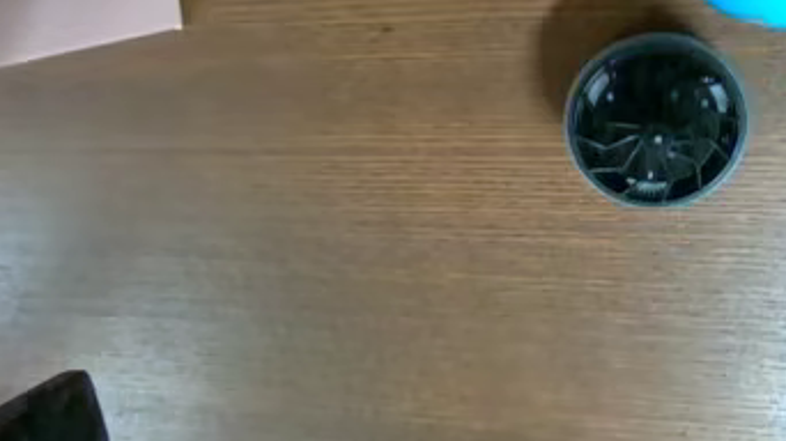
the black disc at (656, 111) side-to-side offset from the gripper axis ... right 5.4 centimetres
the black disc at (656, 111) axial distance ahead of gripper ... 12.5 centimetres
